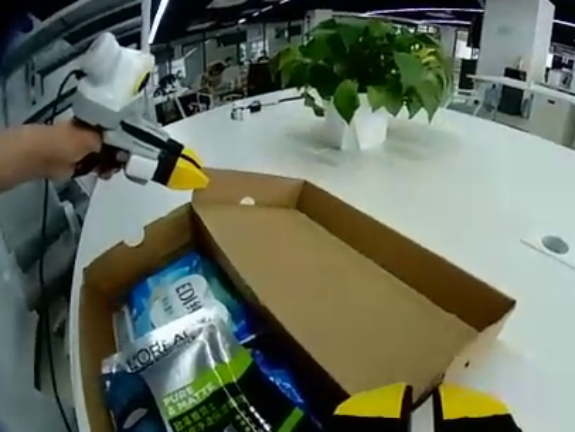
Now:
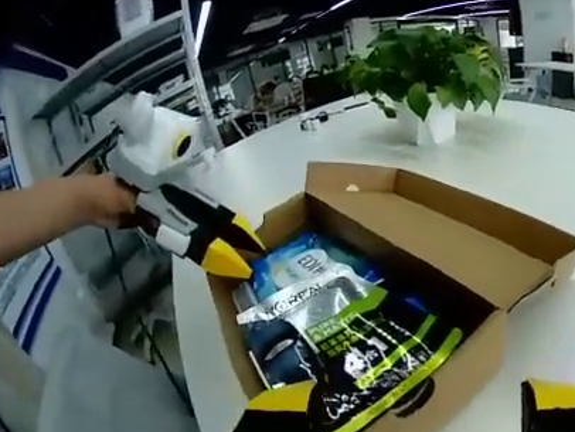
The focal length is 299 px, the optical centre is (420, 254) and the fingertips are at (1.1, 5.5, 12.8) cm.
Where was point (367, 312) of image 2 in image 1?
[227, 385]
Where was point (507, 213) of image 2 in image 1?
[422, 254]
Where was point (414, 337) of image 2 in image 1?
out of view
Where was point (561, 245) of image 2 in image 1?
[486, 303]
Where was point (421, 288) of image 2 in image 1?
[292, 360]
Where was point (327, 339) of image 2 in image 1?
[182, 416]
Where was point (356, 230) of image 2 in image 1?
[230, 266]
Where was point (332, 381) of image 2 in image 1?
out of view
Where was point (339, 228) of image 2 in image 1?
[218, 256]
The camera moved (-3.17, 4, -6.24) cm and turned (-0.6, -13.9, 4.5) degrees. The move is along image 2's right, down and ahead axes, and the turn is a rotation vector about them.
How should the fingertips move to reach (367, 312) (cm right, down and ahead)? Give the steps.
Match in image 1: (227, 385)
Lens distortion: too large to triangulate
Estimated depth ≈ 22.5 cm
Right of the camera ≈ -4.1 cm
Down from the camera ≈ 4.5 cm
Offset = (right, down, depth) − fingertips = (-4.1, 4.5, 22.5) − (1.1, 5.5, 12.8) = (-5.2, -1.0, 9.7) cm
If I closed now, would that point be between the fingertips? no
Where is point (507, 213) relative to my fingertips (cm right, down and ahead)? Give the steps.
Match in image 1: (422, 254)
Lens distortion: small
With the camera's turn undone = (422, 254) rotated by (0.6, 13.9, -4.5) degrees = (496, 248)
Disparity in y = 248 − 213 = 35 px
Pixels from centre = 248 − 254 = -6 px
Depth = (focal length × move down − pixels from centre × move ahead) / disparity = (299 × 4 − (-6) × (-6.24)) / 35 = (1196 − 37.44) / 35 = 1158.56 / 35 = 33.1 cm
Right of the camera ≈ 10.0 cm
Down from the camera ≈ -4.7 cm
Offset = (right, down, depth) − fingertips = (10.0, -4.7, 33.1) − (1.1, 5.5, 12.8) = (8.9, -10.2, 20.3) cm
If I closed now, would that point be between the fingertips? no
